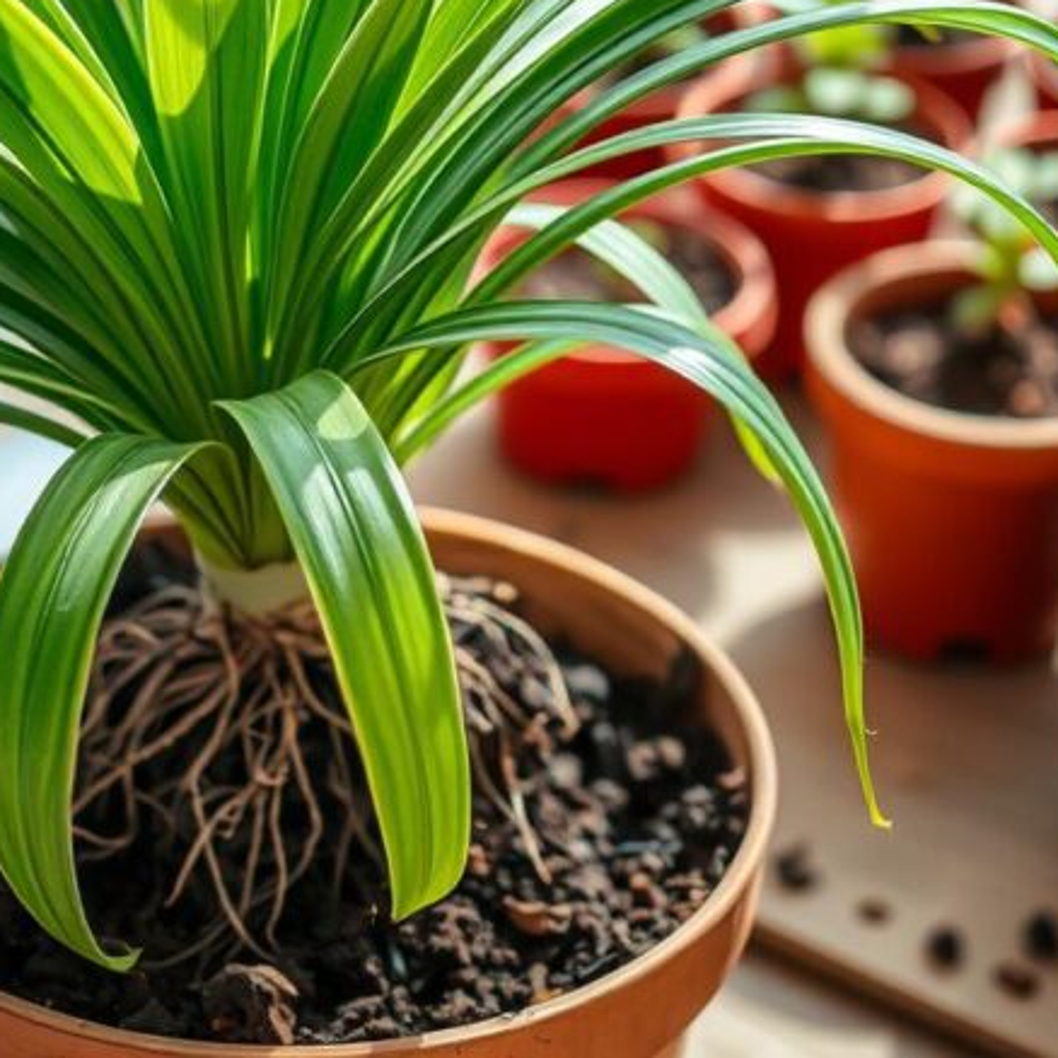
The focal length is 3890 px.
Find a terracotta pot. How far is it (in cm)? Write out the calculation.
Location: (960, 474)
Edges: (921, 247), (993, 658)
Span in pixels = √((993 − 921)² + (658 − 247)²) = 417 px
True span ≈ 7.6 cm
Depth = focal length × true span / span in pixels = 3890 × 7.6 / 417 = 70.9 cm
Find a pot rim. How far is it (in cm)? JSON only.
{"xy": [960, 423], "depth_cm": 69.2}
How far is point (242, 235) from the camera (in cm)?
52.4
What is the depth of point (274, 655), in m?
0.572
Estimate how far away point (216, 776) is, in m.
0.573
